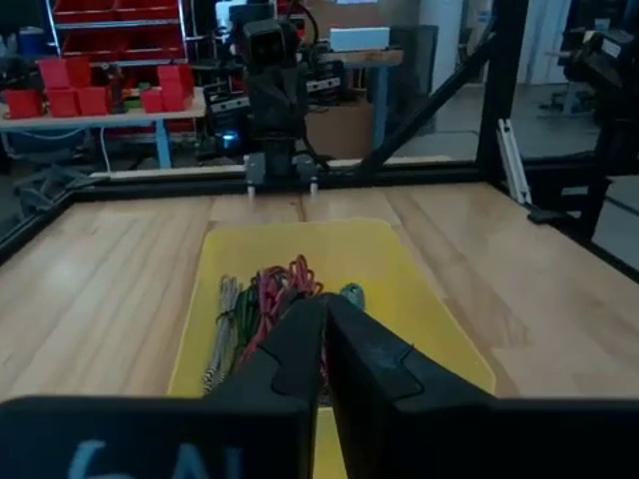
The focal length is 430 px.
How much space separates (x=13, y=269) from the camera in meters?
0.505

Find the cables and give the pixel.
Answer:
[265, 300]

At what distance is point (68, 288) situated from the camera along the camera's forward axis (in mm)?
468

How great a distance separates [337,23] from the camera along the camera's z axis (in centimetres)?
237.0

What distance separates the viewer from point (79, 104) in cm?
204.7

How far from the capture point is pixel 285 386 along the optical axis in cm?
6.1

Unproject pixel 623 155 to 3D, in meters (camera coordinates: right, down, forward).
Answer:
(0.540, -0.151, 0.803)

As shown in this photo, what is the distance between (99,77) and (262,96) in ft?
7.077

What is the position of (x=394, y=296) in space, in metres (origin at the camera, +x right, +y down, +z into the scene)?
(0.072, 0.055, 0.423)

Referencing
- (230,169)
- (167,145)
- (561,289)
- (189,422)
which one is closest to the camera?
(189,422)

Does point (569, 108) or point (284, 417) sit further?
point (569, 108)

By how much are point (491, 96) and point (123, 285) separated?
0.636 m

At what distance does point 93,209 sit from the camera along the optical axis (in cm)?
68.9

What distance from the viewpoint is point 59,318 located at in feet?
1.362

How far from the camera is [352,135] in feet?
7.920

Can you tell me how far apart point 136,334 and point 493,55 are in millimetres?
665

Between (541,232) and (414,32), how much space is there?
8.497 feet

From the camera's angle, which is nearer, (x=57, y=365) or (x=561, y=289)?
(x=57, y=365)
